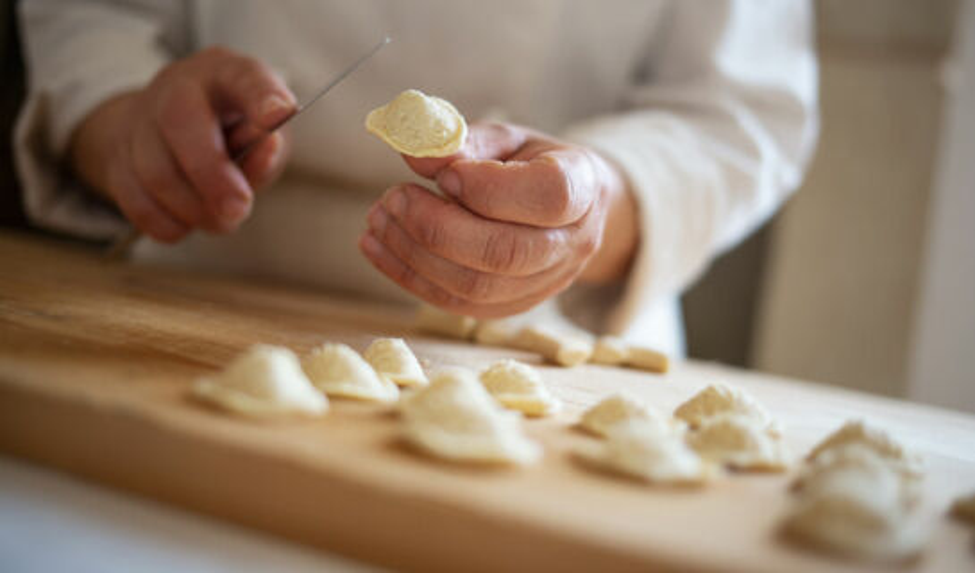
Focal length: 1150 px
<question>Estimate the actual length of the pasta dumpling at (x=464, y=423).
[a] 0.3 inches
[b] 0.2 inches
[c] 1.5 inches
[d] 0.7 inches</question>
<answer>c</answer>
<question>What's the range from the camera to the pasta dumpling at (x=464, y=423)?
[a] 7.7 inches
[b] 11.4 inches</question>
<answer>b</answer>
